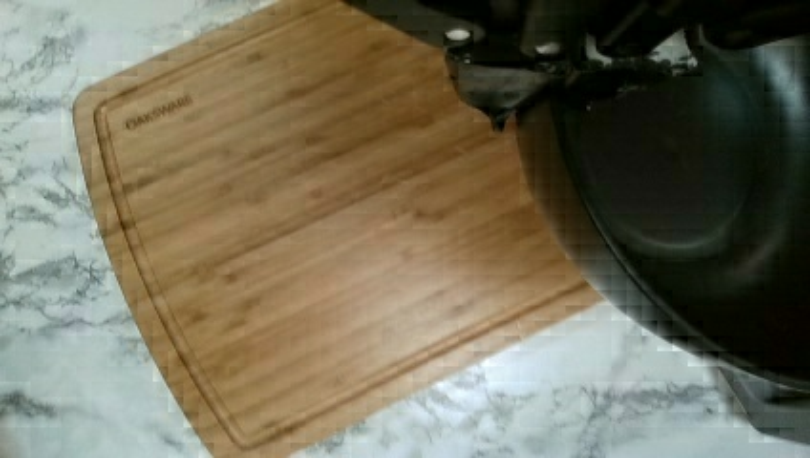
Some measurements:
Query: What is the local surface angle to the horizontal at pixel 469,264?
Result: 2°
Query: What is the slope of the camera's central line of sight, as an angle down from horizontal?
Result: 83°
